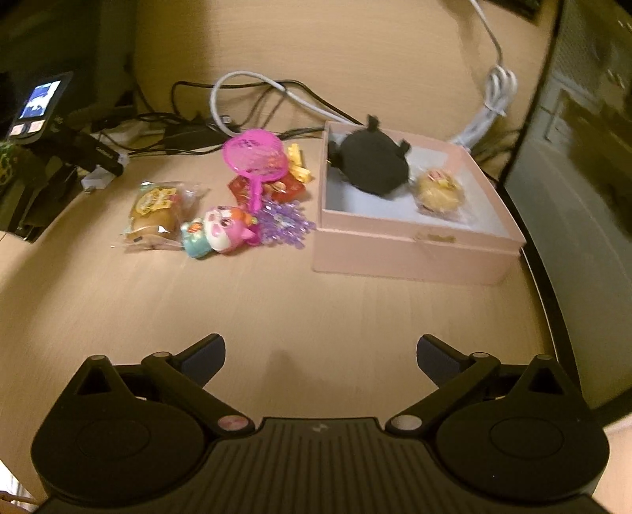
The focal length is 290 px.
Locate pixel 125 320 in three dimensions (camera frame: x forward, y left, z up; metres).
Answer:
(0.203, 0.163, -0.046)

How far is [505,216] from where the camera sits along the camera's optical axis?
25.7 centimetres

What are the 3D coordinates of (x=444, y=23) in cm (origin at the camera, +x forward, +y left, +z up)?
(27.8, -16.8, 33.1)

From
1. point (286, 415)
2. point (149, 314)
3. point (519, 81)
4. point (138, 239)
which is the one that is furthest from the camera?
point (519, 81)

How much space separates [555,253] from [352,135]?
27.2cm

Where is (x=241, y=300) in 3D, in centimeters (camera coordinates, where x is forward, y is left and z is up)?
(23.3, 6.5, -2.9)

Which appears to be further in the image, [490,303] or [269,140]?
[269,140]

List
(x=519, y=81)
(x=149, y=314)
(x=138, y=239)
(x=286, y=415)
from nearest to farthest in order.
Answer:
(x=286, y=415) < (x=149, y=314) < (x=138, y=239) < (x=519, y=81)

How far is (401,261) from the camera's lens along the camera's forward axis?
0.856 feet

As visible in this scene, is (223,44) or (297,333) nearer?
(297,333)

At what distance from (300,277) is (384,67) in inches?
12.80

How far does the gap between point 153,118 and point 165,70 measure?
0.095 m

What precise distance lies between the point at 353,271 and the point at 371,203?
0.384ft

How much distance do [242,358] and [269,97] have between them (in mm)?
386

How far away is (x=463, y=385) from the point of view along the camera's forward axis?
69 mm

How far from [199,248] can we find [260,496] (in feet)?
0.793

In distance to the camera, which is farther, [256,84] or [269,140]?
[256,84]

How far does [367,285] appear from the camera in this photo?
0.853ft

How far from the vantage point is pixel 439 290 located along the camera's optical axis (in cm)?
26.5

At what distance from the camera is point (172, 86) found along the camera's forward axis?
1.267 ft

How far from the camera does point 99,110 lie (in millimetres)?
282

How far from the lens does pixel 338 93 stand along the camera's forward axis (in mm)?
388

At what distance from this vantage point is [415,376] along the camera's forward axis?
204 millimetres
